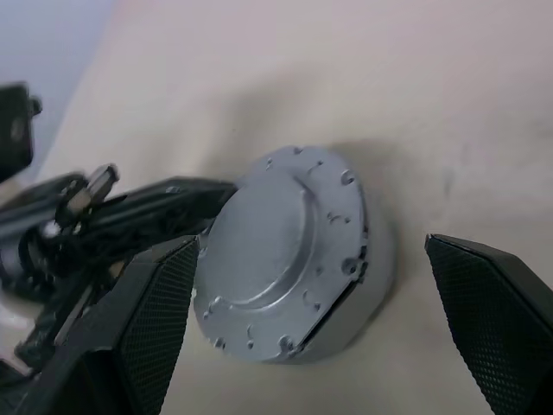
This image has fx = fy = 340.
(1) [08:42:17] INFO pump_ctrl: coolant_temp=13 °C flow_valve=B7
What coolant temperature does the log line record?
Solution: 13 °C
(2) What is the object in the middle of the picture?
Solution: A round grey metal housing
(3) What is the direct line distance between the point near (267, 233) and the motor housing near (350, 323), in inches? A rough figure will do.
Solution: roughly 2 inches
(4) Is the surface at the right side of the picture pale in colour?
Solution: Yes, the surface there is pale.
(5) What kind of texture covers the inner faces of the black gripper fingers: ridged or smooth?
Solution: Ridged
